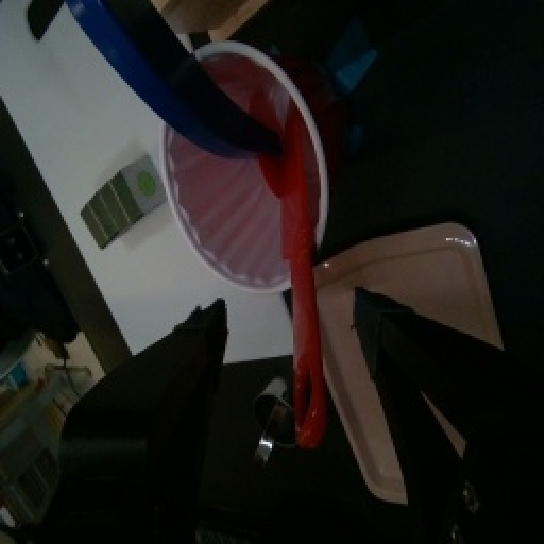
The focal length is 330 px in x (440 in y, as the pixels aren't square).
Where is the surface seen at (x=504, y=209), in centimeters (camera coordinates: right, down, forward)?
(16.0, -3.3, 22.9)

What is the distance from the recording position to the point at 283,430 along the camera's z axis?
0.367 metres

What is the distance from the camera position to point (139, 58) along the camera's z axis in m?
0.131

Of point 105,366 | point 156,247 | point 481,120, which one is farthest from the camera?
point 105,366

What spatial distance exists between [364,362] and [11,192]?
514 mm

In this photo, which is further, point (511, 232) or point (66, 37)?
point (66, 37)

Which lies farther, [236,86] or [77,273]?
[77,273]

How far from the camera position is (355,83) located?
0.787 ft

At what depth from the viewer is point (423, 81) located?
0.221 meters

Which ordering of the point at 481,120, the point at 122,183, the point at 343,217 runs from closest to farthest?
the point at 481,120 → the point at 343,217 → the point at 122,183

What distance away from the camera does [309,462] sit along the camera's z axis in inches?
16.34

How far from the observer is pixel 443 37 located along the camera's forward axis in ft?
0.684

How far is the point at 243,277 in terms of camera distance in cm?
21.6

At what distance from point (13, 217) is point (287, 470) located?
18.73 inches

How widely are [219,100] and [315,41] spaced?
10.0cm

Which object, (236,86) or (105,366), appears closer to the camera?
(236,86)

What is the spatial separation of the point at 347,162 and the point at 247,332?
0.184 meters

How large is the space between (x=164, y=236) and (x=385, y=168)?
0.798ft

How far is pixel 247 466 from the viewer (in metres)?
0.477

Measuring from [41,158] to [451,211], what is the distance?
0.466 m

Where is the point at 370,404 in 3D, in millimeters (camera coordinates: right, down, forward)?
(100, 102, 343)

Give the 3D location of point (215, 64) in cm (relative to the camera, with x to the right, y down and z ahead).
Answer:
(-3.2, -8.5, 18.1)

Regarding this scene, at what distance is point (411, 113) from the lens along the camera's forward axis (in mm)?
232
